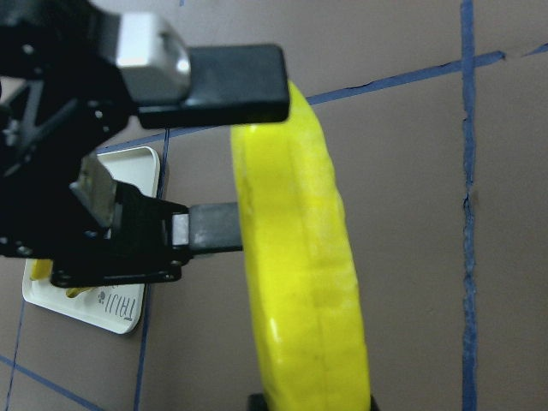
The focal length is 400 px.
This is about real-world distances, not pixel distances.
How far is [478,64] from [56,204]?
1.060 ft

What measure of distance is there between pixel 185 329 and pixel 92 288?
224 millimetres

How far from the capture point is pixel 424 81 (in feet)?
1.14

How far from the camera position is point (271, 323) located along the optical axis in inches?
4.66

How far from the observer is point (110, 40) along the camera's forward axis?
10.8 centimetres

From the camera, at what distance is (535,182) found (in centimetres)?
28.5

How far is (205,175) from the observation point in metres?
0.51

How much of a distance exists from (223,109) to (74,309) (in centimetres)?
63.7

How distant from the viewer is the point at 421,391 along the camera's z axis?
30.8 centimetres

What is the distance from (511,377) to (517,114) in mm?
191

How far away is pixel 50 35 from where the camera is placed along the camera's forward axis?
10.3cm

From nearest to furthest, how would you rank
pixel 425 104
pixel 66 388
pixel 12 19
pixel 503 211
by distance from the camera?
pixel 12 19 → pixel 503 211 → pixel 425 104 → pixel 66 388

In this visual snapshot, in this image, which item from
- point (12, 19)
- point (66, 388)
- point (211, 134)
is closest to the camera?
point (12, 19)

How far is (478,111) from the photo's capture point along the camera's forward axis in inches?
12.48

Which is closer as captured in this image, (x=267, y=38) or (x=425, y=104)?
(x=425, y=104)

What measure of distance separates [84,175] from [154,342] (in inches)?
16.15

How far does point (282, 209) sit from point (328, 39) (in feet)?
1.14

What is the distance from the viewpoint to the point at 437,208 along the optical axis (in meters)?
0.32

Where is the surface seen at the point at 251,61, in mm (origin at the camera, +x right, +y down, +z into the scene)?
(-7, -43, 120)

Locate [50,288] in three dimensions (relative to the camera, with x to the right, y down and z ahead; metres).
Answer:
(-0.397, 0.150, 0.700)

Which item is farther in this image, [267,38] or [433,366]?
[267,38]

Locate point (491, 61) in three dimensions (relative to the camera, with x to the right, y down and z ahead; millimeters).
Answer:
(174, -115, 317)

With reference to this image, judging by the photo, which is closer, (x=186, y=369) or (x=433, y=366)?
(x=433, y=366)
